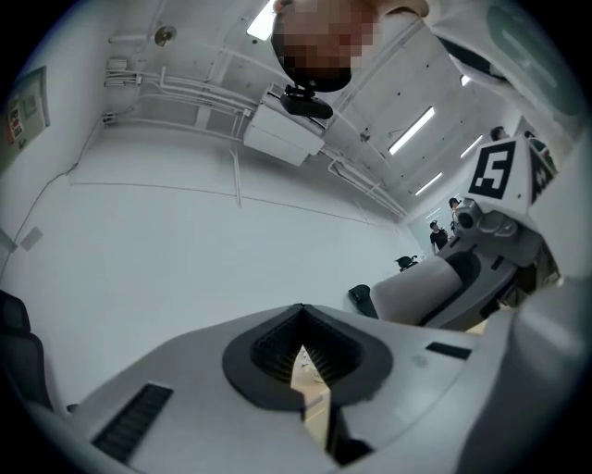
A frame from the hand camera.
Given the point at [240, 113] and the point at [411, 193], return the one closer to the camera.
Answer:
Of the point at [240, 113] and the point at [411, 193], the lower depth value goes to the point at [240, 113].
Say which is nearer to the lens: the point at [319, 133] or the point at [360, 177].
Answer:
Of the two, the point at [319, 133] and the point at [360, 177], the one nearest the camera is the point at [319, 133].
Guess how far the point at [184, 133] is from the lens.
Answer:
From where the picture was taken, the point at [184, 133] is about 1.15 metres away.
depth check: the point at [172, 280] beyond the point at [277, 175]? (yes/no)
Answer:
no
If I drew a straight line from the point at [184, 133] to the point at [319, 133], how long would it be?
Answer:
From the point at [184, 133] to the point at [319, 133] it is 1.70 metres.
